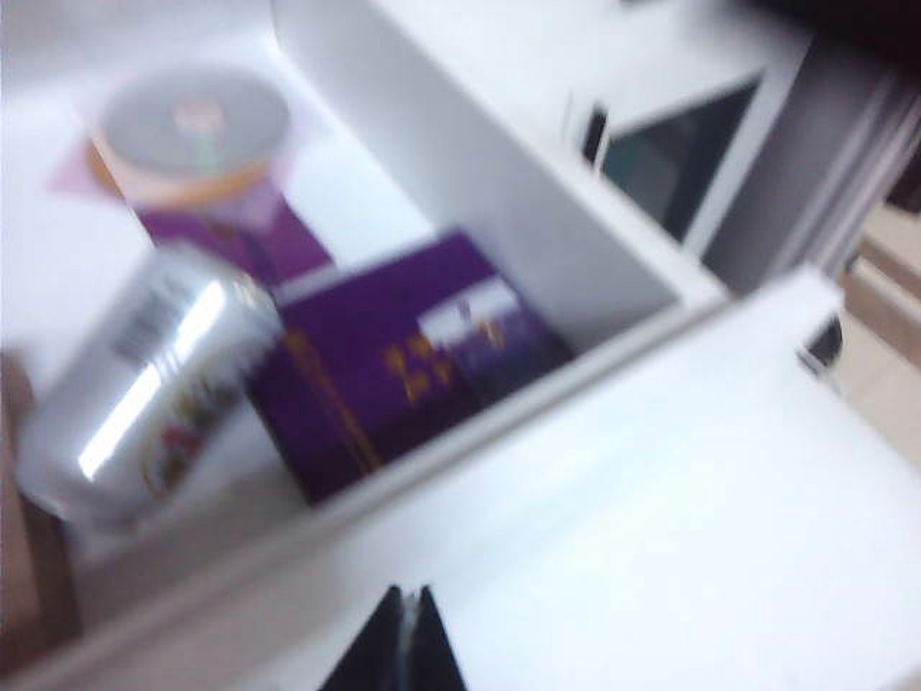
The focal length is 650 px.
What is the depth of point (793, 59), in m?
0.797
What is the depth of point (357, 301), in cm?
34.7
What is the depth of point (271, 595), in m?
0.170
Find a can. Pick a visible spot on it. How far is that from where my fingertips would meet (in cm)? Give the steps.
Where the fingertips would meet: pixel (408, 609), depth ≈ 9.5 cm
Can: pixel (110, 442), depth ≈ 25.0 cm
Ahead = object depth - fingertip depth = 25.0 - 9.5 = 15.5 cm
Right of the fingertips ≈ -12.9 cm
Down from the fingertips ≈ -0.2 cm
Total distance = √(ahead² + right² + down²) = √(15.5² + (-12.9)² + (-0.2)²) = 20.2 cm
